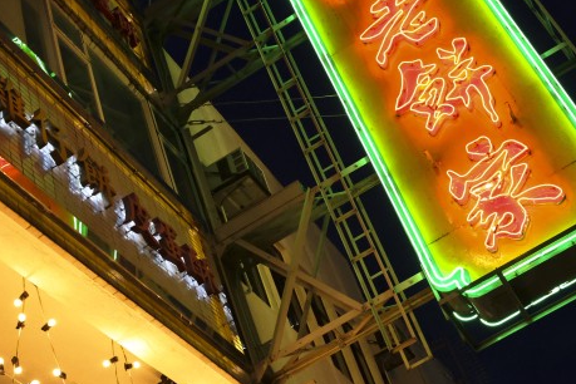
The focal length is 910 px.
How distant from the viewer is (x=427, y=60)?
984cm

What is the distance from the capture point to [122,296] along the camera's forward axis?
7.04 meters

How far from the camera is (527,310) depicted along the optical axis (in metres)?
8.60

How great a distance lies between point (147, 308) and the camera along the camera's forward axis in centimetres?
728

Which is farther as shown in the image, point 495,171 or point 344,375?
point 344,375

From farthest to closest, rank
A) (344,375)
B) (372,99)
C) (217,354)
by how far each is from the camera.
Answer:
(344,375), (372,99), (217,354)

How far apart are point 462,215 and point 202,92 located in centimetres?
464

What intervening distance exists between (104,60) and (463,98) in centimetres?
434

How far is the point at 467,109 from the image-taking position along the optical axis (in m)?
9.37

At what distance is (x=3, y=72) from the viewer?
7639 mm

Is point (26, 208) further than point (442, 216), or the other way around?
point (442, 216)

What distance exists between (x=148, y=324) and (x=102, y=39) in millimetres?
4923

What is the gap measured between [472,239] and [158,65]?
598 cm

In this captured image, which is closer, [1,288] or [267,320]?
[1,288]

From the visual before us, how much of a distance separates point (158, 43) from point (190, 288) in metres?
5.55

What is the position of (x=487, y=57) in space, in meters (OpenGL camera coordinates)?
(2.12, 1.44, -9.67)

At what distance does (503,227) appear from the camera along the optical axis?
851cm

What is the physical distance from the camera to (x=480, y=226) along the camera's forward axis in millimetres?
8639

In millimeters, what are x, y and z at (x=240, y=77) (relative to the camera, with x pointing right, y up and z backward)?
(-622, 1507, -11937)

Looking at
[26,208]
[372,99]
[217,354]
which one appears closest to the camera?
[26,208]

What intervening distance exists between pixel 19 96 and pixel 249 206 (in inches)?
154

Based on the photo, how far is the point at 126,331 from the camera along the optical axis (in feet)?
24.3

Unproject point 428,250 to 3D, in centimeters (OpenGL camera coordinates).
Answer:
(135, -56, -873)
